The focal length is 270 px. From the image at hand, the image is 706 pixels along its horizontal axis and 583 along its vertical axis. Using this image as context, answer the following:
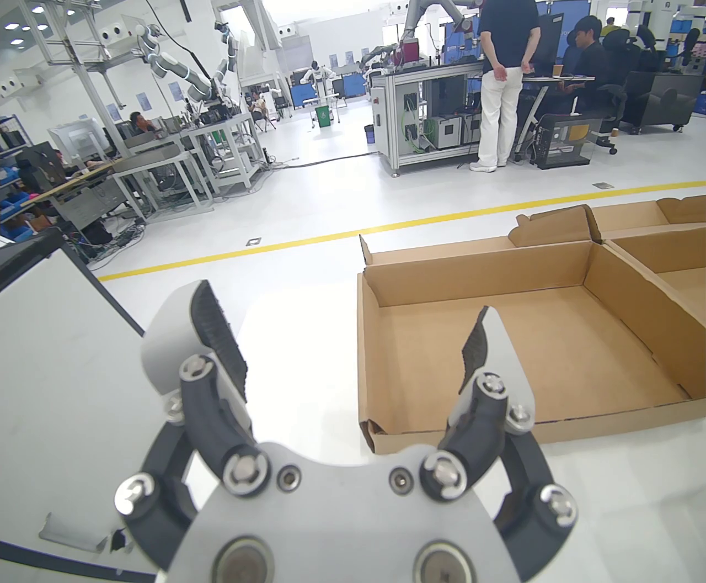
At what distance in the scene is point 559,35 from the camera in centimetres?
192.2

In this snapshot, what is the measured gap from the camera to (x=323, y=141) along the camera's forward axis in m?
4.449

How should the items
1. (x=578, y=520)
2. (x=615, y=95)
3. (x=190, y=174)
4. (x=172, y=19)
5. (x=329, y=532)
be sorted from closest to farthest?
(x=329, y=532) → (x=578, y=520) → (x=615, y=95) → (x=190, y=174) → (x=172, y=19)

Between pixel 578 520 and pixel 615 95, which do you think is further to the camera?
pixel 615 95

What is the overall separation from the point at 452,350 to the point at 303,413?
0.627 ft

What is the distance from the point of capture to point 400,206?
92.04 inches

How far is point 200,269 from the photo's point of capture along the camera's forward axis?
83.67 inches

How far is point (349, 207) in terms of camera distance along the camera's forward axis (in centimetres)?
248.6

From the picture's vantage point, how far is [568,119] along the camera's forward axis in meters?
2.263

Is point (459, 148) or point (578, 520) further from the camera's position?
point (459, 148)

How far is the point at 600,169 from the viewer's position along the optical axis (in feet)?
7.471

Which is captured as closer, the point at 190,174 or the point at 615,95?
the point at 615,95

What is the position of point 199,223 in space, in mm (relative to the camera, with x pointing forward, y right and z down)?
(2881, -1602, -794)

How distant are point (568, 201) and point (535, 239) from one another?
215.6cm

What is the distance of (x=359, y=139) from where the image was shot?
4.134 metres

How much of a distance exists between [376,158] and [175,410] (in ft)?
12.798

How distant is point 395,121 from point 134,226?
3.296 metres

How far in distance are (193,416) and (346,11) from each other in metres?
6.694

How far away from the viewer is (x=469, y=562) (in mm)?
46

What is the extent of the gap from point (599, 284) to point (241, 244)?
2.410 meters

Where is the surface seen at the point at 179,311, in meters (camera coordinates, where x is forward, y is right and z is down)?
(0.090, -0.057, 0.006)

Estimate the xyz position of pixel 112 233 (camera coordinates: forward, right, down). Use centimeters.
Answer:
(321.0, -295.9, -78.5)

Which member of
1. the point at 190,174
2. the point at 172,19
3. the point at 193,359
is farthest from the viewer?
the point at 172,19
